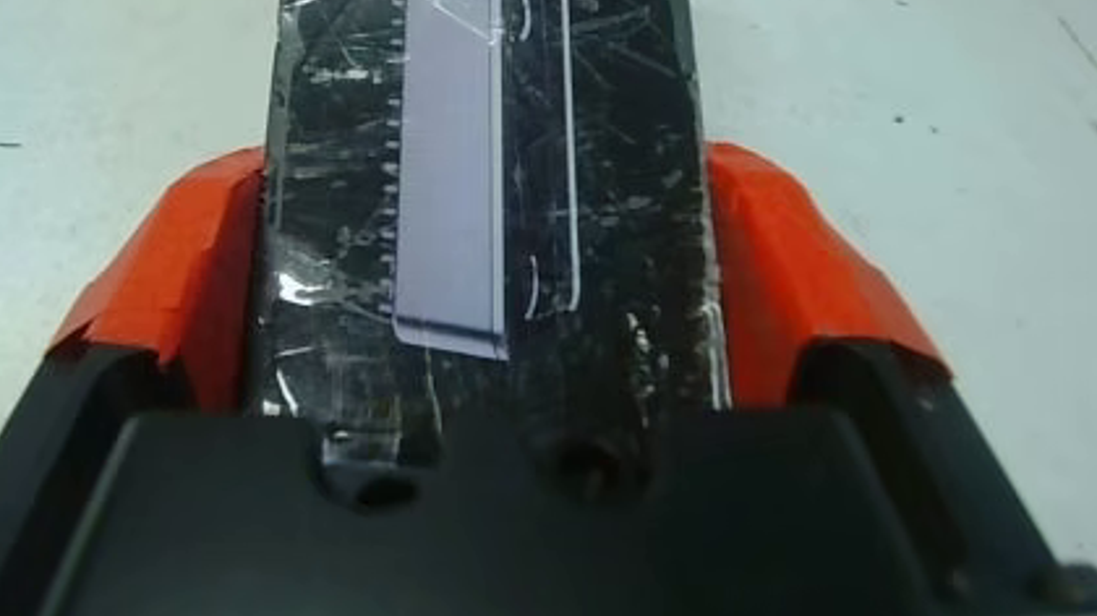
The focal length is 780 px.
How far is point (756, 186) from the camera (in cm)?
10.7
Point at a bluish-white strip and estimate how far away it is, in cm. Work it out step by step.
Position in the image: (461, 56)
Opposite edges: (403, 61), (502, 61)
Size in pixels = 502 - 403 = 99 px
Real size ≈ 1.4 cm
Depth = focal length × real size / size in pixels = 780 × 1.4 / 99 = 11.0 cm
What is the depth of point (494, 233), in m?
0.103
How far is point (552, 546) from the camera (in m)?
0.051
